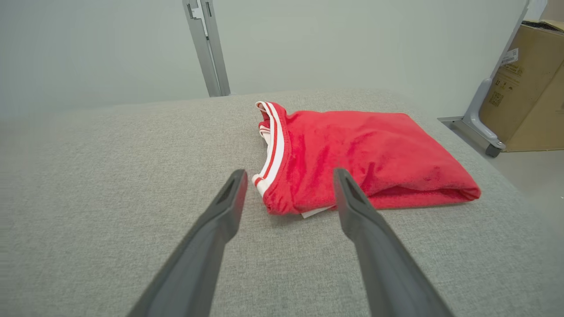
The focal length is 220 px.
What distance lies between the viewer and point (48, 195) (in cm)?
21.9

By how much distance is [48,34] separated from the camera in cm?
55.1

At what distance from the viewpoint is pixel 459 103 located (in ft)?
2.476

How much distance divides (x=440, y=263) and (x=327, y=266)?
88mm

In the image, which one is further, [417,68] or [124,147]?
[417,68]

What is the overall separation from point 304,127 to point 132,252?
20.4 centimetres

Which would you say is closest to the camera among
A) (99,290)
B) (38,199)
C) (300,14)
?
(99,290)

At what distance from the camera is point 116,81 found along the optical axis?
65.8 centimetres

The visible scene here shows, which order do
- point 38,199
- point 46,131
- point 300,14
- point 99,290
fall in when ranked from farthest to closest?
point 300,14
point 46,131
point 38,199
point 99,290

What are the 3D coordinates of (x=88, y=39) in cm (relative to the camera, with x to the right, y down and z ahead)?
(-53.5, -32.4, 57.5)

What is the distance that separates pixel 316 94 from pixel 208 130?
0.207 m

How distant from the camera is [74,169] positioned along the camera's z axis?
248 mm

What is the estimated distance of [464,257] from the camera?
16.7cm

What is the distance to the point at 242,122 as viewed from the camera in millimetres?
321

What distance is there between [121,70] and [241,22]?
0.387 metres

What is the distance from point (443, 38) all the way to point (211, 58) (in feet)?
2.228

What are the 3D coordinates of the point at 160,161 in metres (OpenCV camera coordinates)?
(-0.143, 0.005, 0.253)

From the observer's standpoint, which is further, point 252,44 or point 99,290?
point 252,44

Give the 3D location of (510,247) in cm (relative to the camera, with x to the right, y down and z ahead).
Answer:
(18.7, 7.4, 17.0)

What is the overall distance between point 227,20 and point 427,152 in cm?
60.5

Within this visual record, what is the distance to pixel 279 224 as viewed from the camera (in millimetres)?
194

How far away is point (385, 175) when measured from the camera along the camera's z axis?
0.197 m
